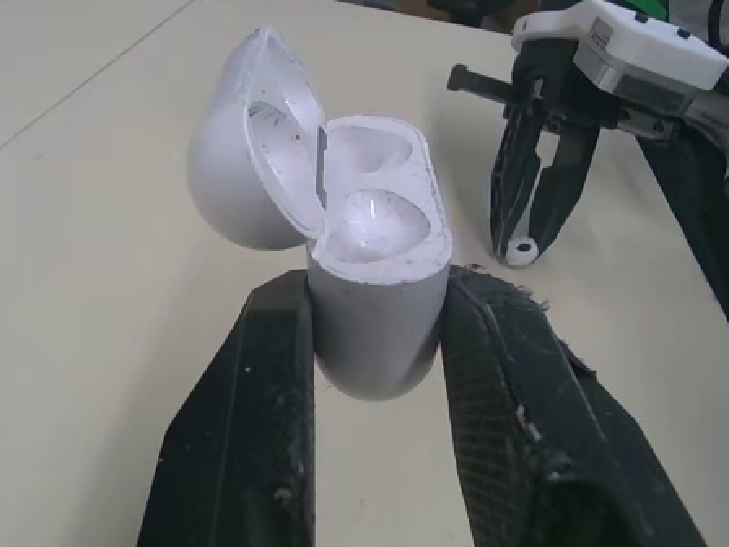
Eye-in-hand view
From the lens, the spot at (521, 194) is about 32.5 centimetres away.
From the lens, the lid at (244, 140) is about 7.9 centimetres away.
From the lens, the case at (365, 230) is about 9.2 centimetres away.
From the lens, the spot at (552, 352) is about 7.1 centimetres away.
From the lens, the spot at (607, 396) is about 6.7 centimetres away.
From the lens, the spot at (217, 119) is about 8.2 centimetres away.
